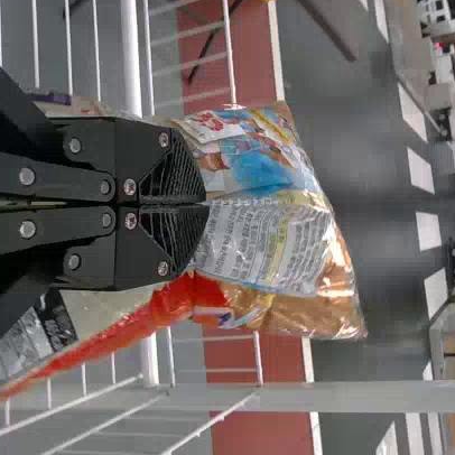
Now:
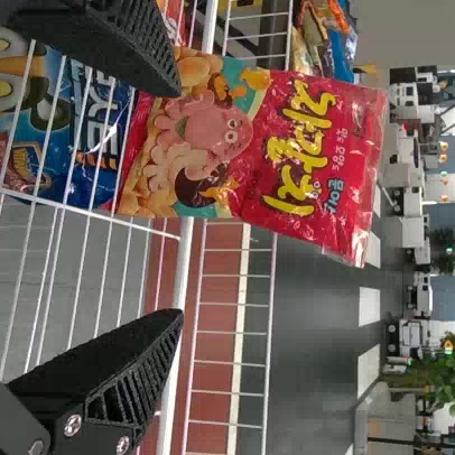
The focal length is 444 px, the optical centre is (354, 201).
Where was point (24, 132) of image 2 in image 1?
out of view
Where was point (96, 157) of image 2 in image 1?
out of view
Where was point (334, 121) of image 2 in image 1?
out of view
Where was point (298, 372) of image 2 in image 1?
[364, 296]
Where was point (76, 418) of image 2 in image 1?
on the gripper
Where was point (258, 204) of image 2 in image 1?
out of view
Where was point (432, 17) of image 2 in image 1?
out of view
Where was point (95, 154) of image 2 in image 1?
out of view
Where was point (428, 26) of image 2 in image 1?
out of view
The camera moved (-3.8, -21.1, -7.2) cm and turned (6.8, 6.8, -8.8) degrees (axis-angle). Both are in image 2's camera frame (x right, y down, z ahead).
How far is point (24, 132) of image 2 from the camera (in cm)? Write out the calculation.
In image 1: out of view, so can't triangulate
Estimated depth ≈ 38.6 cm
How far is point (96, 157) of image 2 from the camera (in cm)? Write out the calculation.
In image 1: out of view, so can't triangulate
Estimated depth ≈ 40.4 cm
